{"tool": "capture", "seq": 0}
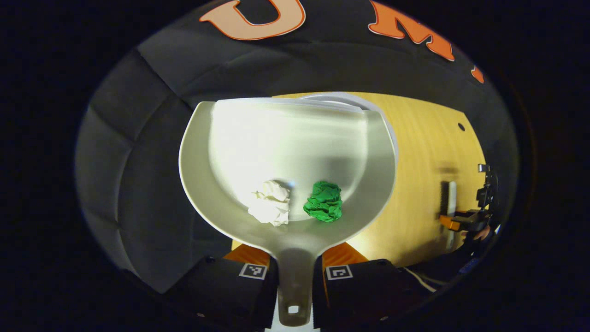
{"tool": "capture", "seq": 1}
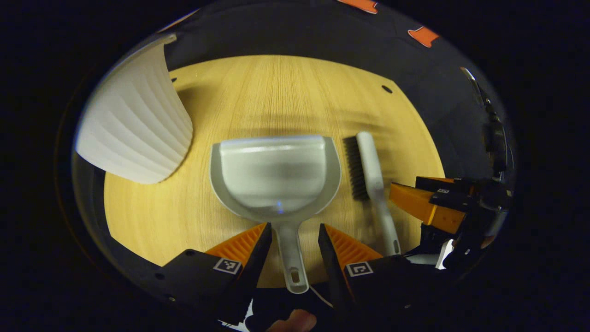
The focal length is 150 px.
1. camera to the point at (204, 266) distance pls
0.06 meters
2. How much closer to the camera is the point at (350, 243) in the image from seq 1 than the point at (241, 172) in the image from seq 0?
0.05 meters
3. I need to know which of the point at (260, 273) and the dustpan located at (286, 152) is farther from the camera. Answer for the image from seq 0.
the dustpan located at (286, 152)
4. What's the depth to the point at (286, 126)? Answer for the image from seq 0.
0.16 meters
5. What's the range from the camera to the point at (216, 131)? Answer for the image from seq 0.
0.15 meters
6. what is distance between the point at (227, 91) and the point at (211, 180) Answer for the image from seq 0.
0.31 meters
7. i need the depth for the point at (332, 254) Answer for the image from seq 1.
0.09 meters
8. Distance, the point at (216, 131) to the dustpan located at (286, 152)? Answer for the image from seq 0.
0.09 meters
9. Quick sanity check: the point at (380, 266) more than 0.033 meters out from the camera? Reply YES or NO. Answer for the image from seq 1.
YES
